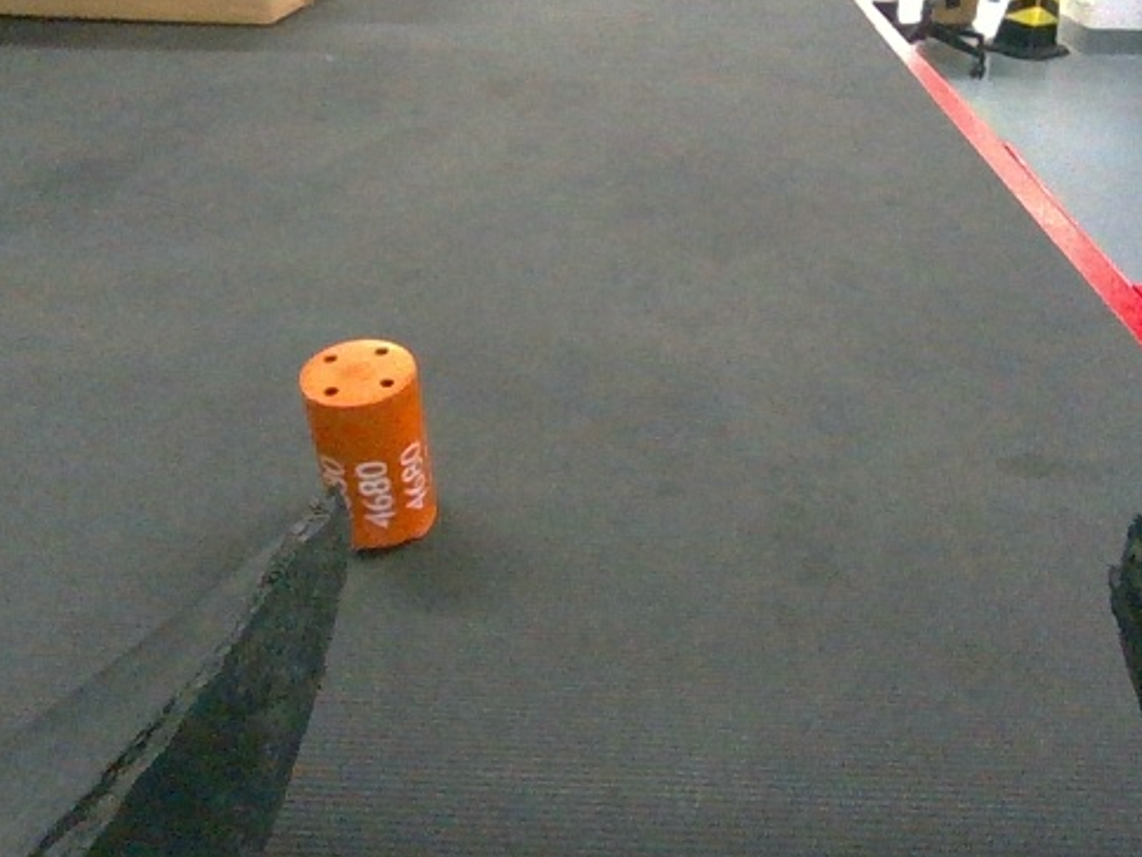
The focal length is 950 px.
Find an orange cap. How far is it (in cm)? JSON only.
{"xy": [371, 447], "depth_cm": 36.4}
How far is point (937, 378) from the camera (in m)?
0.521
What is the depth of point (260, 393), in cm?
49.5
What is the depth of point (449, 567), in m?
0.391
